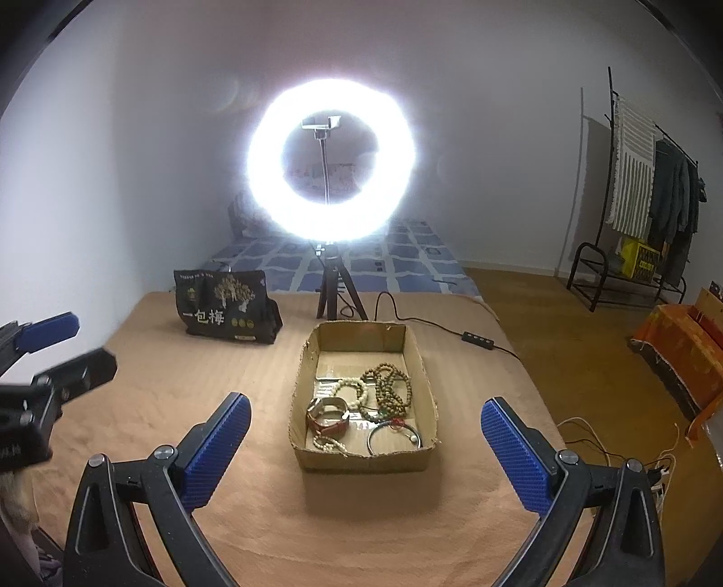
The black tripod at [331, 292] is at a depth of 51 cm.
The black tripod at [331, 292] lies at a distance from the black printed bag at [223, 307] of about 23 cm.
The estimated depth of the open cardboard box at [428, 398] from the camera is 35 cm.
